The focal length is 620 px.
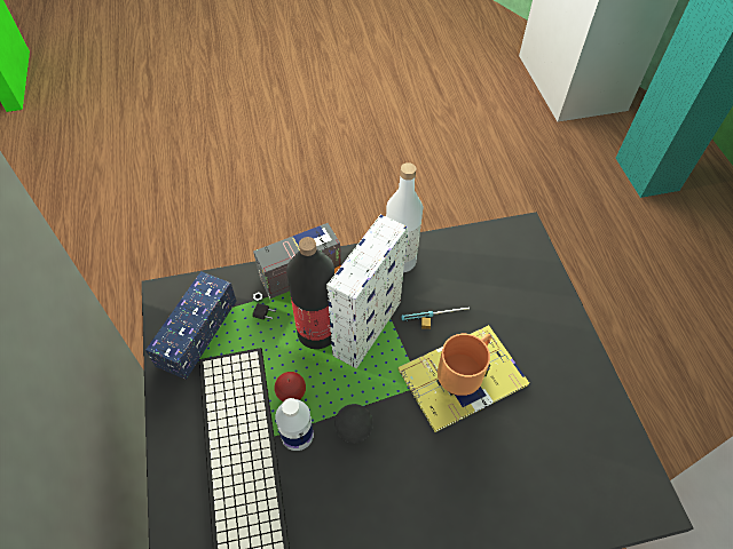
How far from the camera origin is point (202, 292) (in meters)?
1.309

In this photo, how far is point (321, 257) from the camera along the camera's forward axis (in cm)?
111.6

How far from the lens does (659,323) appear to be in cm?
232.7

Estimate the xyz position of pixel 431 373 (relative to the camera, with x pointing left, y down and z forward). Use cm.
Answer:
(-13.3, 20.3, 127.7)

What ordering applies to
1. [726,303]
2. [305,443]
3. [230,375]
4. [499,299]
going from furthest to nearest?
1. [726,303]
2. [499,299]
3. [230,375]
4. [305,443]

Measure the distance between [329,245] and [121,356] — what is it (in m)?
0.639

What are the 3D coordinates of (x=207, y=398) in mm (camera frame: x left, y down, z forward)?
(314, 246, 1235)

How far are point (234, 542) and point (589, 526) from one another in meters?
0.632

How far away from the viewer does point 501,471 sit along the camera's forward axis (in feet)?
3.859

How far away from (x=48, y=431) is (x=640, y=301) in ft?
6.808

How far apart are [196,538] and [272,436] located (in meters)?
0.218

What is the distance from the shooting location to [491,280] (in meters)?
1.422

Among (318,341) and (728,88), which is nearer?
(318,341)

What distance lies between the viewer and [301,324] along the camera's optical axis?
1.245m

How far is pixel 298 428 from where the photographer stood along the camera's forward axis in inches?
43.77

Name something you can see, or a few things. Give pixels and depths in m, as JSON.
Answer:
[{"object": "book", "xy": [456, 405], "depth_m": 1.238}, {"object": "box", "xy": [191, 325], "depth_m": 1.263}, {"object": "mug", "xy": [464, 361], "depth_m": 1.230}, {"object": "bottle", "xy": [407, 213], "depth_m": 1.269}]

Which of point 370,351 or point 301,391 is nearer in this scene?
point 301,391

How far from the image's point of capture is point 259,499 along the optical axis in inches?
44.34
